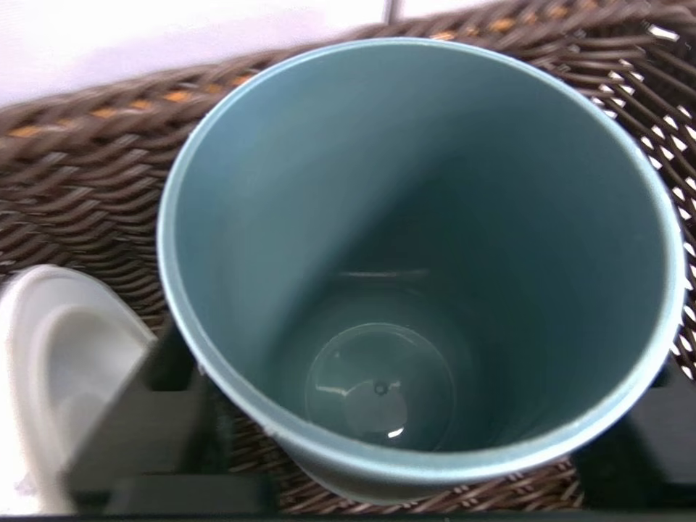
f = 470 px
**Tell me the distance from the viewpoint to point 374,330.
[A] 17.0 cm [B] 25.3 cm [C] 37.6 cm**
A

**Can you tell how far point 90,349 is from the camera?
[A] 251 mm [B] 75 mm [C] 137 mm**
C

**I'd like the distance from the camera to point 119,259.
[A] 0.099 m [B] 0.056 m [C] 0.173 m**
C

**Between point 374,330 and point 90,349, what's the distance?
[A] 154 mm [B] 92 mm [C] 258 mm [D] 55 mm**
B

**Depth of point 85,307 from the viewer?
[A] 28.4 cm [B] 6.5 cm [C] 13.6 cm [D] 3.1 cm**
C

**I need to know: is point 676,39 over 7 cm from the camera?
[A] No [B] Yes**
B

